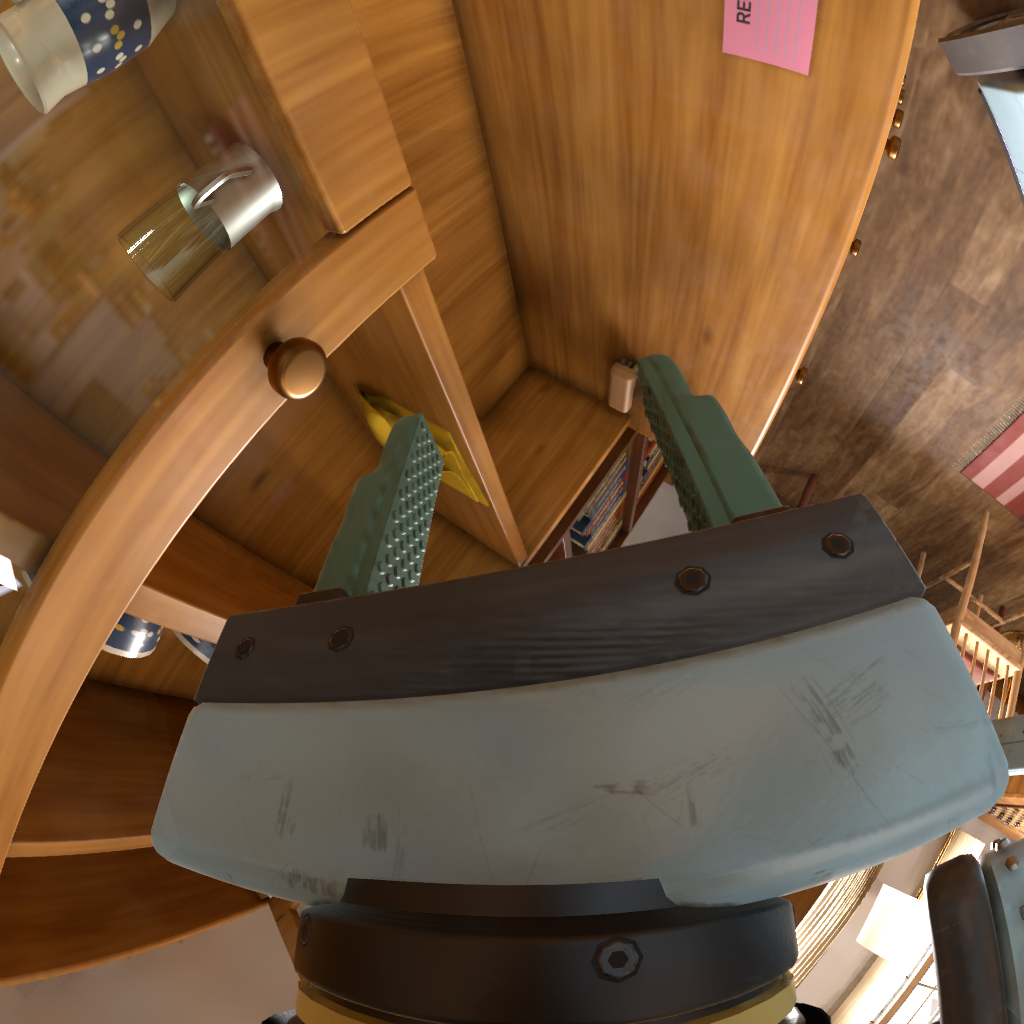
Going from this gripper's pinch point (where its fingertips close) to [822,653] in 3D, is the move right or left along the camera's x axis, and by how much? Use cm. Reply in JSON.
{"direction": "right", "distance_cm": 2.7}

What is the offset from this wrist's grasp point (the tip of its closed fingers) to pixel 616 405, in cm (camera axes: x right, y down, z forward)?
(16.5, -14.4, 63.2)

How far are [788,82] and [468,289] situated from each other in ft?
1.67

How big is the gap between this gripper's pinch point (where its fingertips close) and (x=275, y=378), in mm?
115

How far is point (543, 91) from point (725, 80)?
20.7 centimetres

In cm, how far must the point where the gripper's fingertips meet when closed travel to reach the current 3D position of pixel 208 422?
14.9

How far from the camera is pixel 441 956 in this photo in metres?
0.03

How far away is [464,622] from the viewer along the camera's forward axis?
65mm

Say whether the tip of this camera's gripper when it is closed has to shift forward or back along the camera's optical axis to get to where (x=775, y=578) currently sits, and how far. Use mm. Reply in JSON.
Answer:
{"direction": "back", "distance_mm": 95}

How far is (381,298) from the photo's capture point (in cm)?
23.8

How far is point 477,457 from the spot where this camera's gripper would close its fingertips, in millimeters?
320

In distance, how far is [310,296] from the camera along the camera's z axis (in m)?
0.20

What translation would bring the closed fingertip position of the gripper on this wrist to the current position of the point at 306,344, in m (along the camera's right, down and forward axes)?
(-0.094, -0.040, 0.038)

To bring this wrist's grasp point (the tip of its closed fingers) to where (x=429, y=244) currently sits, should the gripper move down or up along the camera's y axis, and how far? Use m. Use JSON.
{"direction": "up", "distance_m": 0.117}

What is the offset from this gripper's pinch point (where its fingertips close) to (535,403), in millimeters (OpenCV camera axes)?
(36, -169, 738)

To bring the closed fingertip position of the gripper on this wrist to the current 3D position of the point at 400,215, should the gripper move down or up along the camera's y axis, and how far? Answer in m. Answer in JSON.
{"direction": "up", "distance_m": 0.120}

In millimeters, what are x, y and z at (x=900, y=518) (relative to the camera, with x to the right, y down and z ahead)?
(1578, 26, 1555)

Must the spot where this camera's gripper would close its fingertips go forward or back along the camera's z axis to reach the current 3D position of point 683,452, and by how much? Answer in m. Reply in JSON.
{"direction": "back", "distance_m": 0.051}

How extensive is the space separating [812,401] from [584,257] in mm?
1313

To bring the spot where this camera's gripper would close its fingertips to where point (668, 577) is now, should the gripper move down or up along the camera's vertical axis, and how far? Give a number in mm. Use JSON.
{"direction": "down", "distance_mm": 40}
